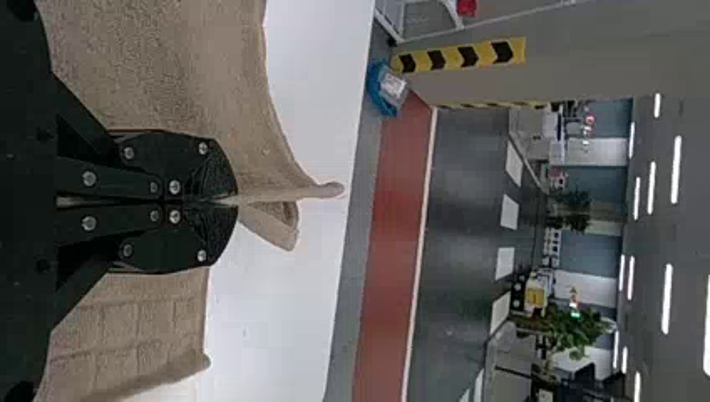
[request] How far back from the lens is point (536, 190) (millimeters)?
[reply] The depth is 10580 millimeters.
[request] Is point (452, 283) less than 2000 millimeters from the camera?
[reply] nope
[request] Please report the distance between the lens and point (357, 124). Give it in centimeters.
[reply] Point (357, 124) sits about 53.7 centimeters away.
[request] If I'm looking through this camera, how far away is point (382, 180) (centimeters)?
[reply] The camera is 248.1 centimeters from point (382, 180).
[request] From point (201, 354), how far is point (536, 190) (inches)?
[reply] The distance is about 454.3 inches.
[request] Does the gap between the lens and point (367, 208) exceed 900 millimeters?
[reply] yep
